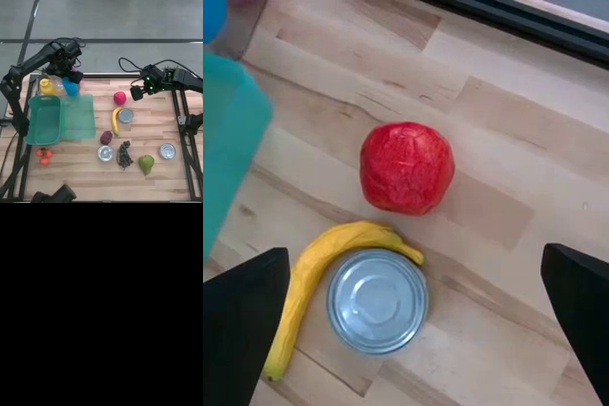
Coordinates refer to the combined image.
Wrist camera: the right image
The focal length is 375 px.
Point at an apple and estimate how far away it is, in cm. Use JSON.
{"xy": [406, 169], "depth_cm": 27.6}
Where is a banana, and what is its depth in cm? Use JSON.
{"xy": [311, 286], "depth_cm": 33.0}
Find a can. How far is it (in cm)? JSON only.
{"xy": [377, 301], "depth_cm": 31.1}
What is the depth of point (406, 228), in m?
0.344
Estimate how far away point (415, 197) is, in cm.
28.5
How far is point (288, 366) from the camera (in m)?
0.348
